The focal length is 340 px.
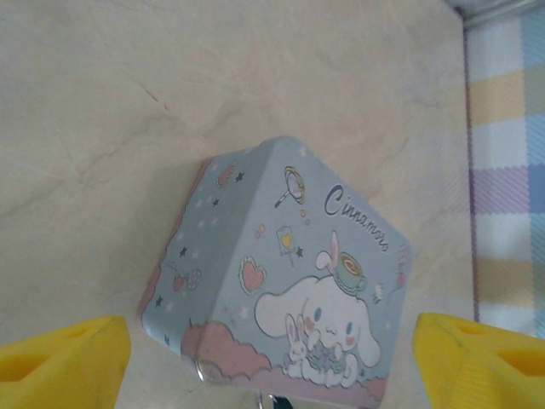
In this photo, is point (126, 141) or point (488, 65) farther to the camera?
point (488, 65)

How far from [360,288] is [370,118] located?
9.04 inches

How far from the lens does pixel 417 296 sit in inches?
17.69

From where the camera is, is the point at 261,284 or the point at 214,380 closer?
the point at 214,380

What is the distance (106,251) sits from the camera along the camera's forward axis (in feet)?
0.617

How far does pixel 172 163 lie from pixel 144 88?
4.9 centimetres

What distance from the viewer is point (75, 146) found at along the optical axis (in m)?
0.179

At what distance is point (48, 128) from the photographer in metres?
0.171

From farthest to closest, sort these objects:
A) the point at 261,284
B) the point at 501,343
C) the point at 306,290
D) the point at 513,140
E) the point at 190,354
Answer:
the point at 513,140
the point at 306,290
the point at 261,284
the point at 190,354
the point at 501,343

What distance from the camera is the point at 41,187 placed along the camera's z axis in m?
0.168

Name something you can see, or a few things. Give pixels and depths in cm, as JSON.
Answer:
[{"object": "tin", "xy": [289, 273], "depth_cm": 17.9}]

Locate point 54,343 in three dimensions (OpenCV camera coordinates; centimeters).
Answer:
(-4.7, 3.0, 7.3)

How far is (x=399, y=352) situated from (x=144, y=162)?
0.381m

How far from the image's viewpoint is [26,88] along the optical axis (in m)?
0.165

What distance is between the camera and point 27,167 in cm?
16.5

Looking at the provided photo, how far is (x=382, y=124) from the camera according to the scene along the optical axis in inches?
15.78

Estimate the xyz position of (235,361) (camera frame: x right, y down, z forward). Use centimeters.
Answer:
(-1.5, 7.2, 15.4)

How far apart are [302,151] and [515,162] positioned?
0.619m
